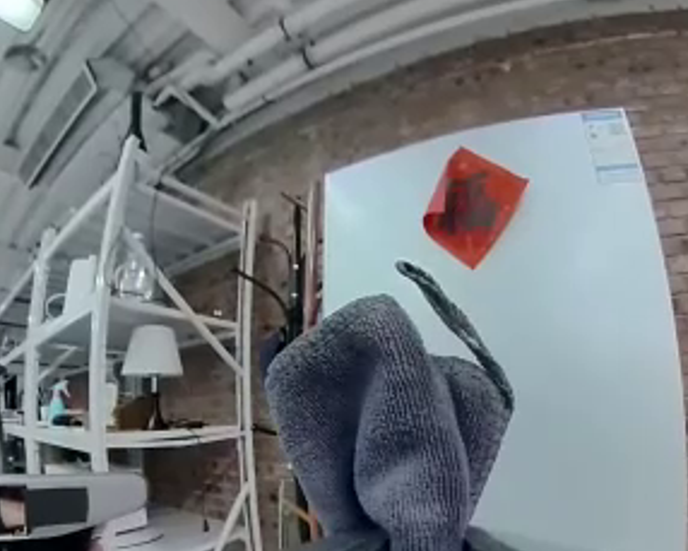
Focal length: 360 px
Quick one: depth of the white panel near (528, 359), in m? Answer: 0.420
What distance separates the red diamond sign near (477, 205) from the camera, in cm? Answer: 50.8
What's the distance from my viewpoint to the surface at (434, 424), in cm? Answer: 9.0
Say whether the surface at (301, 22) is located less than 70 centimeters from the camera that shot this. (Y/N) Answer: N.
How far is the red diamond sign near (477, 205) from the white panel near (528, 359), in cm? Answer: 23.3
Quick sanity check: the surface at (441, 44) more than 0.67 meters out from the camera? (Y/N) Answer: Y.
